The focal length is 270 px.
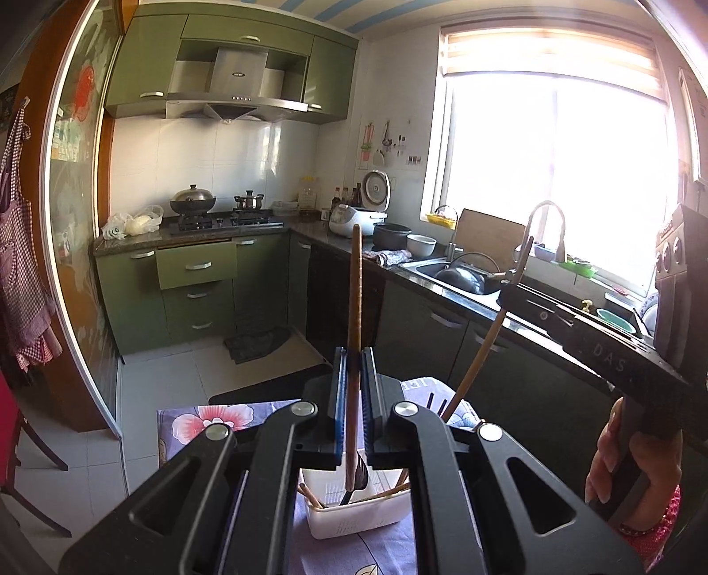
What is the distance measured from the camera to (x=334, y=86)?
161.1cm

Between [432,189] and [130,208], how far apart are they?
206.6cm

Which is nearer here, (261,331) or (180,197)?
(180,197)

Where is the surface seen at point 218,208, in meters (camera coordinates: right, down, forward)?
(-1.020, -0.620, 1.848)

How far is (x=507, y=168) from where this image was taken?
1.188 meters

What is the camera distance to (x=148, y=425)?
960 millimetres

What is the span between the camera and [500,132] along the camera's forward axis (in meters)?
1.166

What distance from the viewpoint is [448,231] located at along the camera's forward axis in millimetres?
1452

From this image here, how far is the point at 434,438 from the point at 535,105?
5.419 ft

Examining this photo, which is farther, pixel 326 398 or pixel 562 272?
pixel 562 272

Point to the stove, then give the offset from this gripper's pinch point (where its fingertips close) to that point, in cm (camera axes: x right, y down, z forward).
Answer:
(221, 219), offset (-87.9, -51.0, 152.3)

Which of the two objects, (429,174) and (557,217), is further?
(429,174)

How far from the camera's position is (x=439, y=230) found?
4.916 ft

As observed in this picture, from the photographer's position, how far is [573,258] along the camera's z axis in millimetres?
937

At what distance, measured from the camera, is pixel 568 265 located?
0.940 m

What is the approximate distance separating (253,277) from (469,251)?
1.287 meters

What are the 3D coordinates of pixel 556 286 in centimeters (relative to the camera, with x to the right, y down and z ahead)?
(94.8, -1.4, 100.2)

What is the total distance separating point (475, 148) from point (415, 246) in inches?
29.15

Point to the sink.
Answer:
(426, 270)
